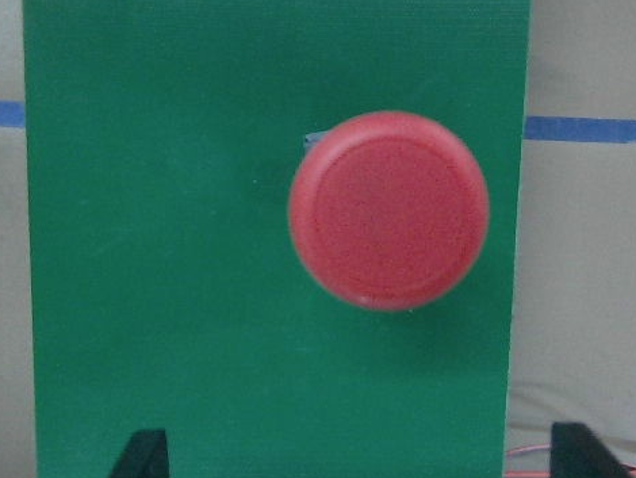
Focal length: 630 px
Check whether the camera can see a red button. Answer: Yes.
